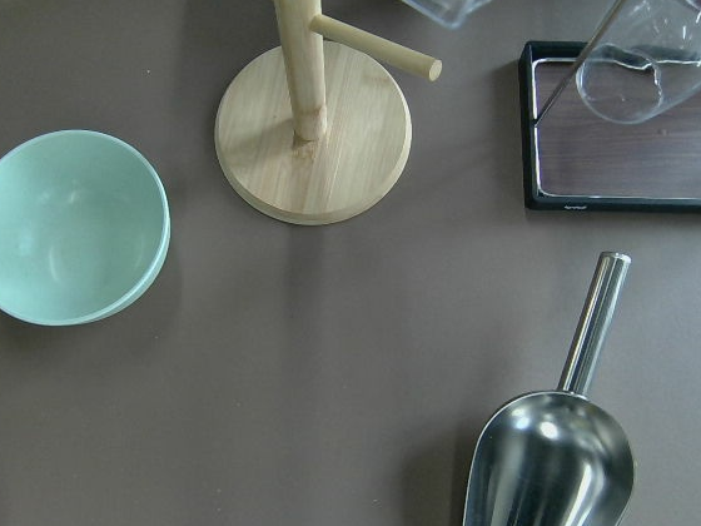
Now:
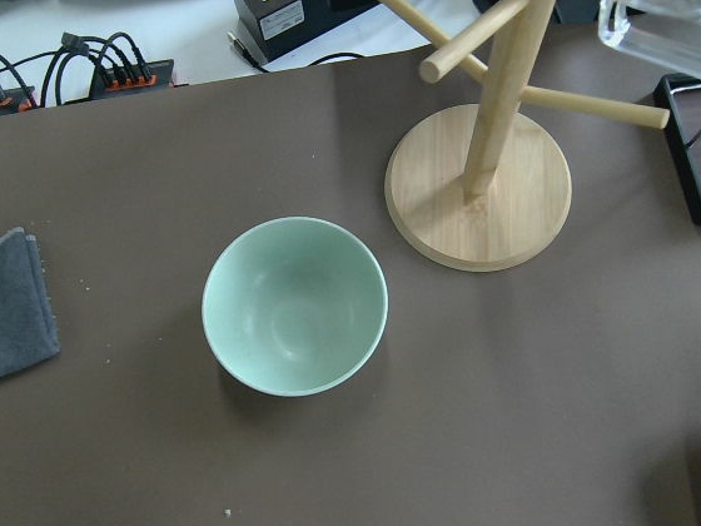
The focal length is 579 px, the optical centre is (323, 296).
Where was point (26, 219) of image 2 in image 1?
out of view
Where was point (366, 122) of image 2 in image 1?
[212, 43]
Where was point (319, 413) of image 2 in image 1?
[95, 348]
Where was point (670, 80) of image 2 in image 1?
[534, 48]
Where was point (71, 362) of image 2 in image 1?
out of view
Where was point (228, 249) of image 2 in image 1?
[6, 157]
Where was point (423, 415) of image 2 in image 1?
[203, 364]
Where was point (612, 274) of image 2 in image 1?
[430, 247]
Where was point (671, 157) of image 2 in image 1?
[520, 133]
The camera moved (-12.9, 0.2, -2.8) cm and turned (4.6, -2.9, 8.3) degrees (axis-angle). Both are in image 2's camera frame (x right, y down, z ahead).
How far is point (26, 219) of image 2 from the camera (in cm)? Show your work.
Match in image 1: out of view, so can't triangulate
Depth ≈ 52.3 cm
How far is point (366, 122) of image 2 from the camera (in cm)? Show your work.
Match in image 1: (212, 43)
Lens distortion: small
Without the rotation = (212, 43) rotated by (-4.6, 2.9, -8.3) degrees = (214, 114)
Disparity in x = 214 - 366 = -152 px
Pixels from centre = 214 - 323 = -109 px
Depth = (focal length × move right - pixels from centre × move ahead) / disparity = (579 × (-12.9) - (-109) × (-2.8)) / (-152) = (-7469.1 - 305.2) / (-152) = -7774.3 / (-152) = 51.1 cm
